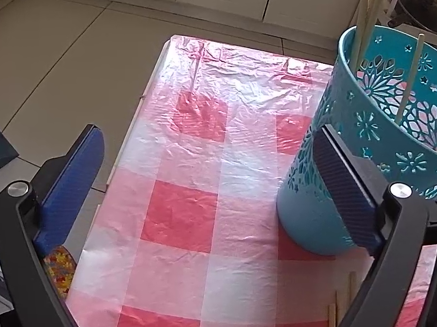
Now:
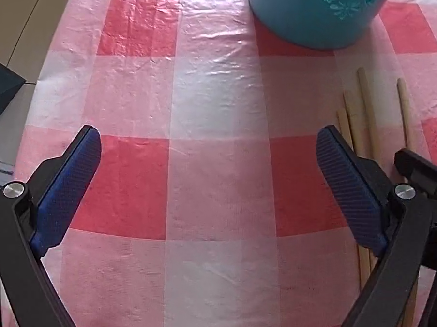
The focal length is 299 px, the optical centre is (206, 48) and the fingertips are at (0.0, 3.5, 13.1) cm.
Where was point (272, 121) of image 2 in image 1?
[279, 312]
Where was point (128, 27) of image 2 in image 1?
[169, 217]
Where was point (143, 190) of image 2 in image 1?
out of view
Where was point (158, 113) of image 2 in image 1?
[191, 300]
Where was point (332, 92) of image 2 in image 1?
[328, 291]
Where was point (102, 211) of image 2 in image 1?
out of view
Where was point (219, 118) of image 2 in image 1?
[239, 308]
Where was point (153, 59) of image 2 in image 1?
[190, 253]
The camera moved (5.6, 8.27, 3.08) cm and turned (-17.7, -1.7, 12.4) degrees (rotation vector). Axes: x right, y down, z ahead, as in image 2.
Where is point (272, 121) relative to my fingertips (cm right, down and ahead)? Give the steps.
Match in image 1: (279, 312)
Lens distortion: too large to triangulate
Depth by eye ≈ 16.7 cm
Right of the camera ≈ 3.8 cm
Down from the camera ≈ 4.3 cm
Offset = (right, down, depth) − fingertips = (3.8, 4.3, 16.7) − (0.0, 3.5, 13.1) = (3.8, 0.8, 3.6) cm
Between the fingers? no
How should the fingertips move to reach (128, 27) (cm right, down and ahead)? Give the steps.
Match in image 1: (169, 217)
Lens distortion: too large to triangulate
Depth by eye ≈ 20.9 cm
Right of the camera ≈ -5.6 cm
Down from the camera ≈ -1.5 cm
Offset = (right, down, depth) − fingertips = (-5.6, -1.5, 20.9) − (0.0, 3.5, 13.1) = (-5.6, -5.0, 7.8) cm
Between the fingers? no
